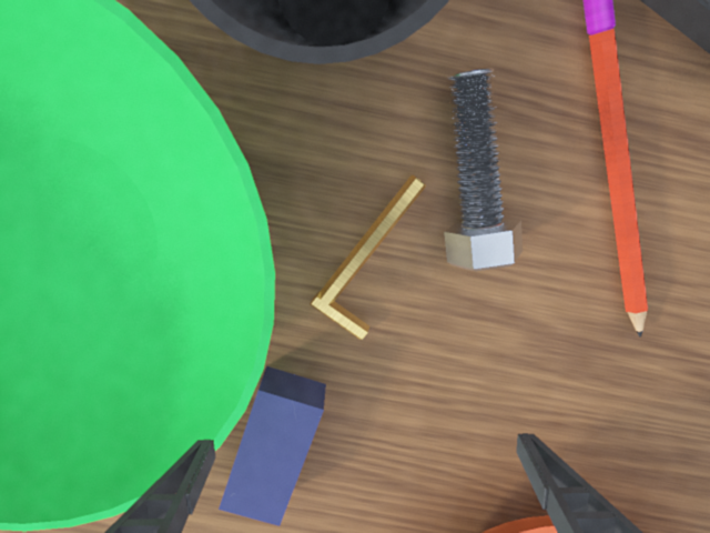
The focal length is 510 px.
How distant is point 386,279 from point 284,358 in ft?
0.18

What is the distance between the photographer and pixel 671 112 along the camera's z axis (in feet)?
0.62

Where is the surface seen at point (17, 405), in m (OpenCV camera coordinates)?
(-0.134, 0.055, 0.201)

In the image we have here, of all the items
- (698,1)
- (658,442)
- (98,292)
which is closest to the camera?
(698,1)

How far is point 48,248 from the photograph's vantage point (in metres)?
0.20

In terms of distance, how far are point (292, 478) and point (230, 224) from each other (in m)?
0.11

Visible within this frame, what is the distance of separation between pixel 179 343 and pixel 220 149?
8.6 cm

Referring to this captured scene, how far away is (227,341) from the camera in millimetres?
183

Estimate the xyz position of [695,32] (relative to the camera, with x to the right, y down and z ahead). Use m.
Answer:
(0.118, -0.081, 0.177)

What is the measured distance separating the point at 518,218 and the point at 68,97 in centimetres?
17.2

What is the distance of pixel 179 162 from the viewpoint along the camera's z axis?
18.2 centimetres

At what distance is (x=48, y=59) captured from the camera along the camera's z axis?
0.17m

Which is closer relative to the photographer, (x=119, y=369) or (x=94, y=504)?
(x=94, y=504)

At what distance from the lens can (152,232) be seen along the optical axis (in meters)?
0.20

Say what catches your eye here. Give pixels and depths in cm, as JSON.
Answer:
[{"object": "block", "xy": [274, 445], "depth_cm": 20.8}, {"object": "pencil", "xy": [617, 156], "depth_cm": 18.7}, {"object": "hex key", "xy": [361, 257], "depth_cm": 20.0}, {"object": "bowl", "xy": [117, 264], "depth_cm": 20.2}, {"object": "bolt", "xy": [479, 183], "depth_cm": 18.0}]

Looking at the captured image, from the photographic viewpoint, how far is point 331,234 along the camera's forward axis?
203mm

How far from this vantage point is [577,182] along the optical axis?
0.649 ft

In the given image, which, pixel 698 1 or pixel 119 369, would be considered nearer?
pixel 698 1
